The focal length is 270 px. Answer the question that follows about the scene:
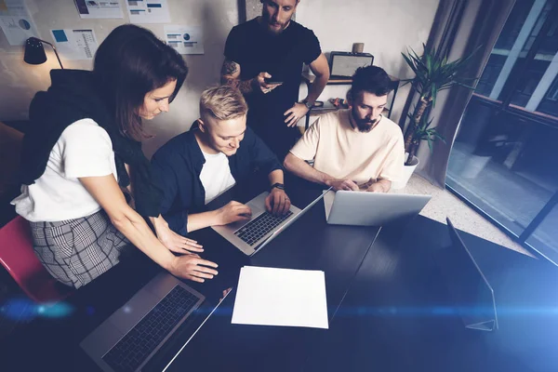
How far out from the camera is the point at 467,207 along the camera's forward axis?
2.86 metres

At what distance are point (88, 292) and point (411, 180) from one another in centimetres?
331

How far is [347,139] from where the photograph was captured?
1.79 metres

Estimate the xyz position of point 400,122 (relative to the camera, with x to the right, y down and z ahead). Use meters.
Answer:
(1.63, -0.85, 3.61)

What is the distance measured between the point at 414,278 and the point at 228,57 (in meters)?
1.90

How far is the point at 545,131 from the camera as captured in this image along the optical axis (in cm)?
304

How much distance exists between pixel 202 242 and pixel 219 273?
0.18 meters

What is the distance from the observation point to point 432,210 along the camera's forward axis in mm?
2771

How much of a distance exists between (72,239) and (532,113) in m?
4.02

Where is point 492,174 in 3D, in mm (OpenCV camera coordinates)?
(2636, -144, 3324)

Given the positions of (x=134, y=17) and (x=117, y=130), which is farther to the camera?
(x=134, y=17)

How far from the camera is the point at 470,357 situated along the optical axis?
0.81 metres

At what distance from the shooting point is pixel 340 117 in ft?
5.88

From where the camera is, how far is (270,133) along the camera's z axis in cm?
225

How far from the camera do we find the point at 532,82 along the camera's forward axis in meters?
2.82

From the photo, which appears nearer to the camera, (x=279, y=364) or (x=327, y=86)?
(x=279, y=364)

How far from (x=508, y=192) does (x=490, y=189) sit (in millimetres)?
168

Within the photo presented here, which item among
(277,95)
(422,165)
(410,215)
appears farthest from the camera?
(422,165)

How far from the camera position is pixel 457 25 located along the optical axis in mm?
2734

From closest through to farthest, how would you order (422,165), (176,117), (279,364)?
(279,364), (176,117), (422,165)

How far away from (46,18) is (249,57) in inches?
70.6

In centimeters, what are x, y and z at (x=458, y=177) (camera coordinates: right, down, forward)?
(226, -11, 338)

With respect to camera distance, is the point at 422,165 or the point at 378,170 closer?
the point at 378,170
